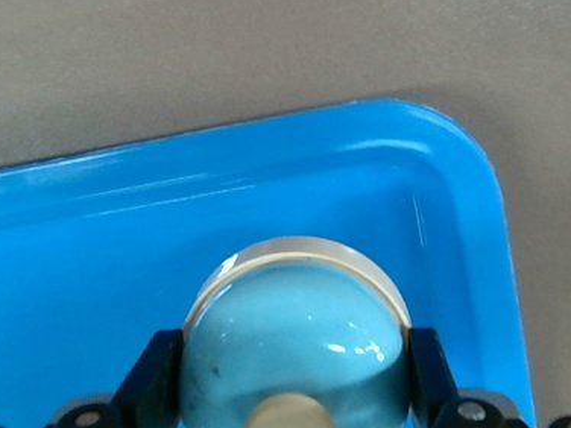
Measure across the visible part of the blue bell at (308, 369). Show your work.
Physical span ≈ 5.4 cm
Edges: (181, 369), (407, 369)
Span in the image = 407 − 181 = 226 px
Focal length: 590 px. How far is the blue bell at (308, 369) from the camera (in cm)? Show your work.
Depth = focal length × physical span ÷ span in the image = 590 × 5.4 ÷ 226 = 14.1 cm
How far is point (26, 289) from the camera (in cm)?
21.7
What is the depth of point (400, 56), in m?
0.206
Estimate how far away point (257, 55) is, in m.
0.207
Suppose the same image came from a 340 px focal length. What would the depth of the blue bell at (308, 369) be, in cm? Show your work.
Depth = focal length × physical span ÷ span in the image = 340 × 5.4 ÷ 226 = 8.1 cm
